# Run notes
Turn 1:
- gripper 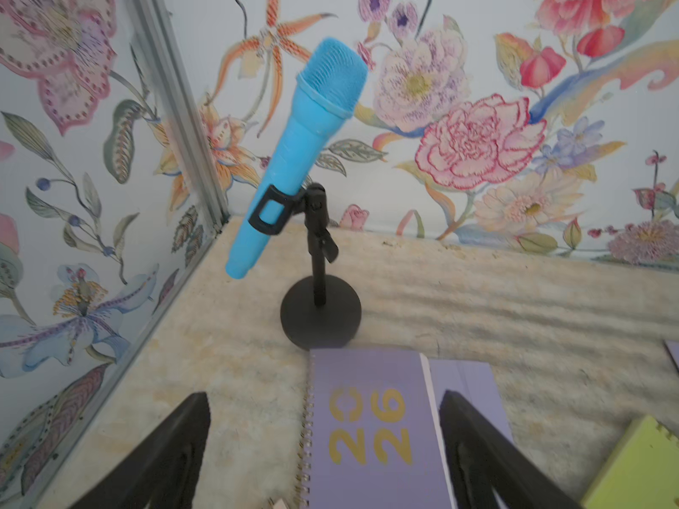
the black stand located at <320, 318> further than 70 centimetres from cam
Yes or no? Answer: No.
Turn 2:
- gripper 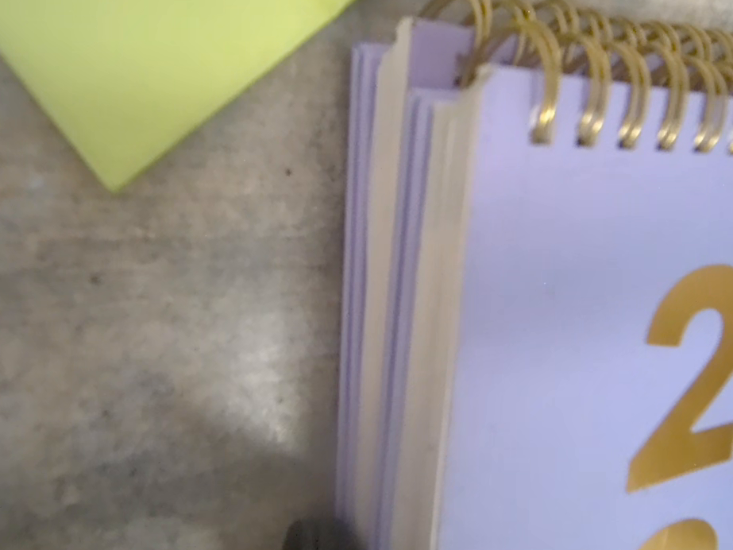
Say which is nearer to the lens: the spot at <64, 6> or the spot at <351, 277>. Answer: spot at <64, 6>
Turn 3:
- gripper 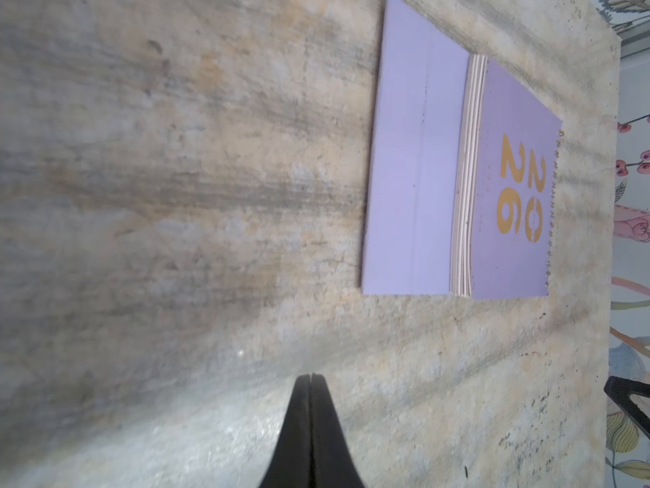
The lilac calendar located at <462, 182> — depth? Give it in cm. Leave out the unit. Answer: 19.1
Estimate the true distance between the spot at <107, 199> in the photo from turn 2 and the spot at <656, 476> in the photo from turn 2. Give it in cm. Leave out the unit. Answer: 10.0
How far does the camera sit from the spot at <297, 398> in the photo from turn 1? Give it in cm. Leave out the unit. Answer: 32.5
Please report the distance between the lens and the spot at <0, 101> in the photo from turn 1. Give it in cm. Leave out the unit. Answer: 24.7
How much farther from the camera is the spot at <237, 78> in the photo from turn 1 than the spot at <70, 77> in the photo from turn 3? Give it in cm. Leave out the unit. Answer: 33.4
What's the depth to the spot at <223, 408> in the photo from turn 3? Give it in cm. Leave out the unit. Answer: 11.2
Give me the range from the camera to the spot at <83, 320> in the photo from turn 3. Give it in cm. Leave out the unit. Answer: 8.6
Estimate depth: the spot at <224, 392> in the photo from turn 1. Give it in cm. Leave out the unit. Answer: 32.9
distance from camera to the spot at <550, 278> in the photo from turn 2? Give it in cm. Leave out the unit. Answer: 7.8
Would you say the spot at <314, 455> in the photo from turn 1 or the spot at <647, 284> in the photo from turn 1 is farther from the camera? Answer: spot at <647, 284> in the photo from turn 1
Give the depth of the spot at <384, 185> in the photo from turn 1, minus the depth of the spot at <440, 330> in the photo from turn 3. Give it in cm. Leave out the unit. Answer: 28.8
